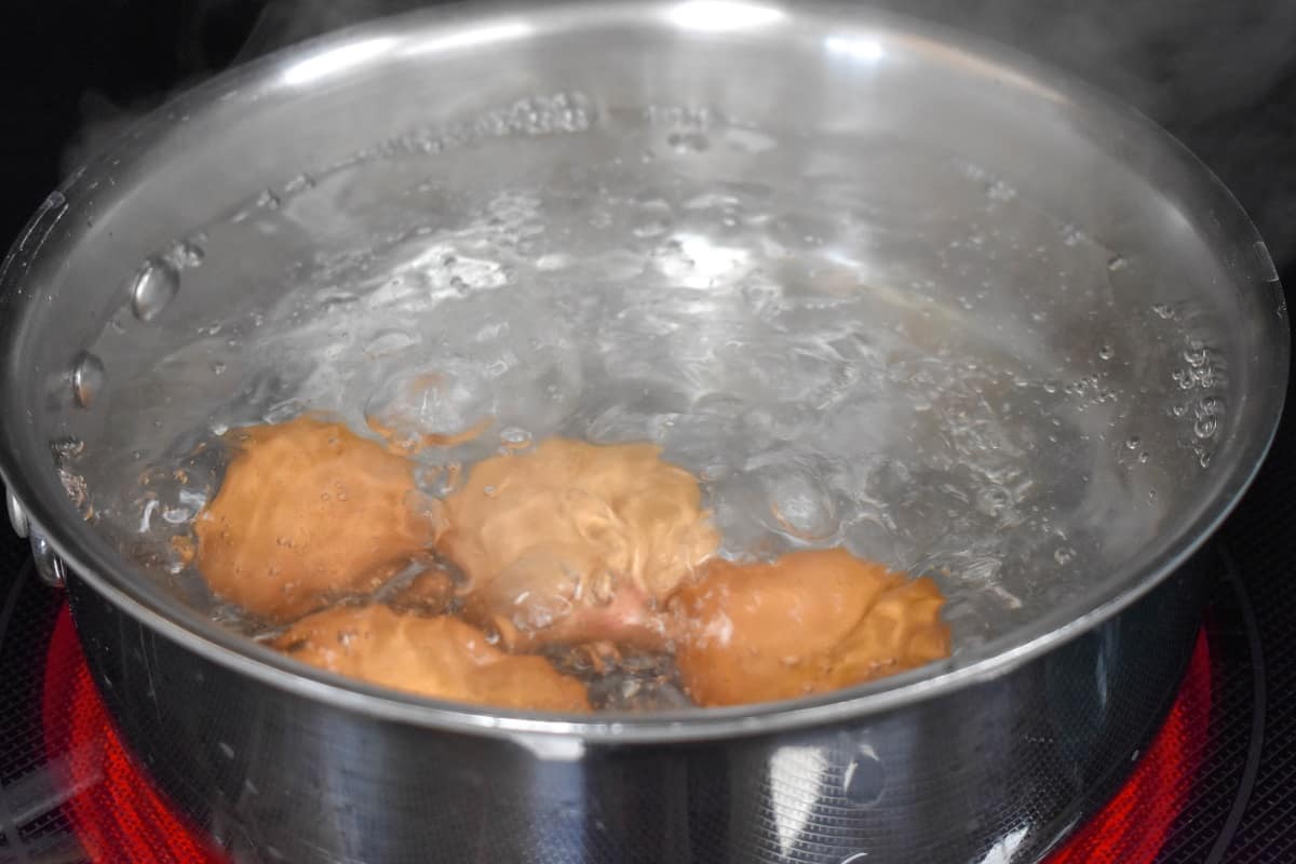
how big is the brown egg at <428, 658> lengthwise Estimated 5.3 cm.
